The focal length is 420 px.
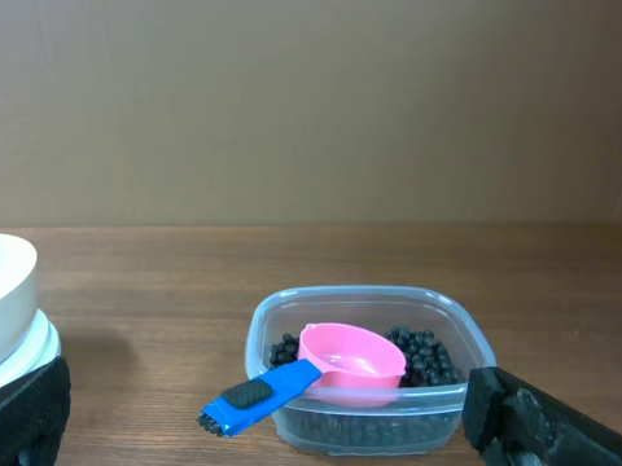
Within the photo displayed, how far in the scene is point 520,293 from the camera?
1.592ft

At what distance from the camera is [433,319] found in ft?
1.118

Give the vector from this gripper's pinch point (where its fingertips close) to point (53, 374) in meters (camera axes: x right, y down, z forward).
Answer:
(-0.046, -0.005, -0.011)

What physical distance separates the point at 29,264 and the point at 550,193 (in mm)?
666

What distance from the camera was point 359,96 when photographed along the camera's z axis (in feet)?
1.862

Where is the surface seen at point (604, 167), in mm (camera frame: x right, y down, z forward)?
(415, -93, 630)

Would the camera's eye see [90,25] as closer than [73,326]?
No

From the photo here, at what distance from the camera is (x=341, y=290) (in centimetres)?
34.5

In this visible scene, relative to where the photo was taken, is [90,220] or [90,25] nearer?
[90,25]

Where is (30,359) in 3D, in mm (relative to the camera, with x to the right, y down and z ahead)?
(-221, 100, 311)

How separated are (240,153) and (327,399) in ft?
1.379

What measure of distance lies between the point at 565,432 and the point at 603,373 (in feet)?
1.231

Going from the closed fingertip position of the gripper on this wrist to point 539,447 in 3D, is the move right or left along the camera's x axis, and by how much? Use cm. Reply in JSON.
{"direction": "right", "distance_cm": 4.8}

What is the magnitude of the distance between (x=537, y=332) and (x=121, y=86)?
569 mm

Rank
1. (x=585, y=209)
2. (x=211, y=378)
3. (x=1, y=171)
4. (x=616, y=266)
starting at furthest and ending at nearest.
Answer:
1. (x=585, y=209)
2. (x=1, y=171)
3. (x=616, y=266)
4. (x=211, y=378)

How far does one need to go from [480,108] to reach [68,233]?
61.6 cm

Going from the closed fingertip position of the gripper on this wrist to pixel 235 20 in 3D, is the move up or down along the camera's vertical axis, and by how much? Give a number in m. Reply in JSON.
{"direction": "up", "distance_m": 0.301}

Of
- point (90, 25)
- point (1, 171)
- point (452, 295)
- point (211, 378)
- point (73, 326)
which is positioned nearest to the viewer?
point (211, 378)

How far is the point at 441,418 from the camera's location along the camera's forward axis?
0.831ft

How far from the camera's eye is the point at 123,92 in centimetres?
54.6

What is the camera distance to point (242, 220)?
63.9 cm

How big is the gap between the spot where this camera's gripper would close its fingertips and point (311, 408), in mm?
165

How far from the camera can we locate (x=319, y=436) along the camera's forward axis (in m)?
0.266

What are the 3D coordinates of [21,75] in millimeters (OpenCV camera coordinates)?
(-389, -212, 528)

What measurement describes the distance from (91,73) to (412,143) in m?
0.447

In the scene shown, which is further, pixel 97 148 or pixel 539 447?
pixel 97 148

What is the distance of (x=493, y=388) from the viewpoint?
0.091 metres
